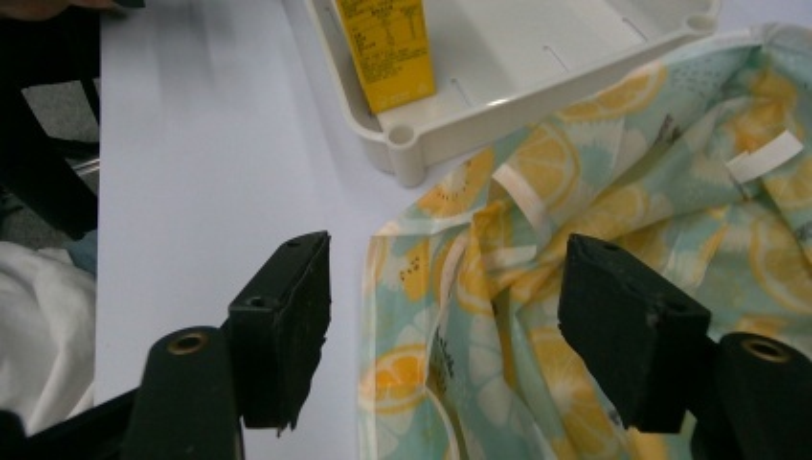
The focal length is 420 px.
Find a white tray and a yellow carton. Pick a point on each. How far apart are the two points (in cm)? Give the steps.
White tray: pixel (525, 52), depth ≈ 26.5 cm
Yellow carton: pixel (383, 23), depth ≈ 20.8 cm
Gap in the image plane ≈ 8.8 cm
Depth gap = 26.5 - 20.8 = 5.7 cm
Total distance = √(gap in the image plane² + depth gap²) = √(8.8² + 5.7²) = 10.5 cm
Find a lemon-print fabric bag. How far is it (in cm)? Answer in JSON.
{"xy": [477, 388], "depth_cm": 12.8}
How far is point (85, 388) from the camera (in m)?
0.273
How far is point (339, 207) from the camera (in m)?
0.232
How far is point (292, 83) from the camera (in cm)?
28.8
